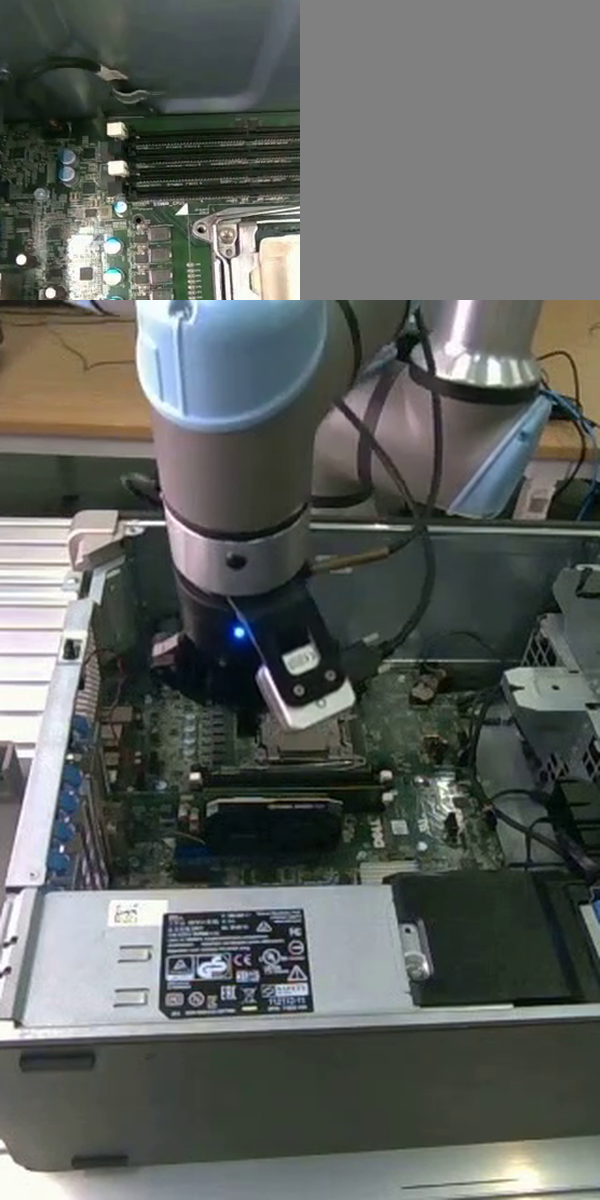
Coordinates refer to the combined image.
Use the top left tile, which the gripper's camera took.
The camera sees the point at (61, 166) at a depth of twenty-three centimetres.
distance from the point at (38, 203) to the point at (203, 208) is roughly nine centimetres
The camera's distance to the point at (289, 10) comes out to sixteen centimetres.
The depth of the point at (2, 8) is sixteen centimetres.
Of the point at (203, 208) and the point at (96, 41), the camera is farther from the point at (203, 208).
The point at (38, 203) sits twenty-three centimetres from the camera.
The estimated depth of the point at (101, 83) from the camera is twenty-one centimetres.
